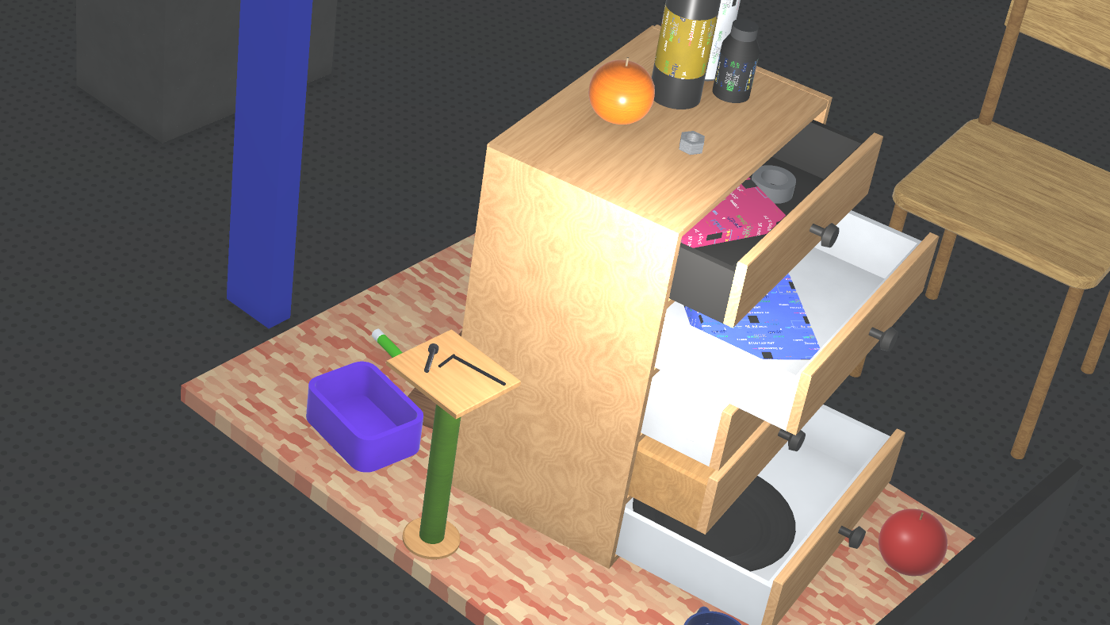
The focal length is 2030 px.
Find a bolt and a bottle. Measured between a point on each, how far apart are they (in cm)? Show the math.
Bolt: at (432, 352), depth: about 223.6 cm
Bottle: at (737, 63), depth: about 229.5 cm
Difference in the image plane: about 47.3 cm
Depth difference = 229.5 - 223.6 = 5.9 cm
Total distance = sqrt(difference in the image plane^2 + depth difference^2) = sqrt(47.3^2 + 5.9^2) = 47.7 cm
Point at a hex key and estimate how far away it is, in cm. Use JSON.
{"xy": [472, 367], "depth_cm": 223.4}
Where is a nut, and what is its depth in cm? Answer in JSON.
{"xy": [691, 143], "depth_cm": 221.8}
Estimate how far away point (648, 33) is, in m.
2.43
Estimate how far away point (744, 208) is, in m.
2.29
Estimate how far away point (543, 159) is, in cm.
217.6
